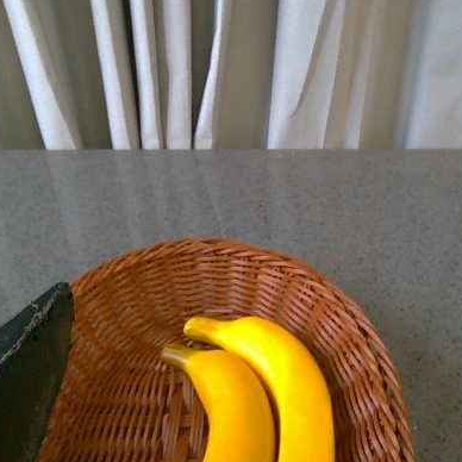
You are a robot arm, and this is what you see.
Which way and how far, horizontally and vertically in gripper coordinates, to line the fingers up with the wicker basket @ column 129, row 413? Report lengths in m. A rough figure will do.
Move 0.08 metres to the left and 0.22 metres down.

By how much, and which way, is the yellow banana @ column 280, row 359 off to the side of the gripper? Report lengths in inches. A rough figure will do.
Should be 1 inch to the right.

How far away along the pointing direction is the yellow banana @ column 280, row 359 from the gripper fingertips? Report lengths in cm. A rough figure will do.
Still 14 centimetres.

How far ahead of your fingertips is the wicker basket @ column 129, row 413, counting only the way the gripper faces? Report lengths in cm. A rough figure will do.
13 centimetres or so.

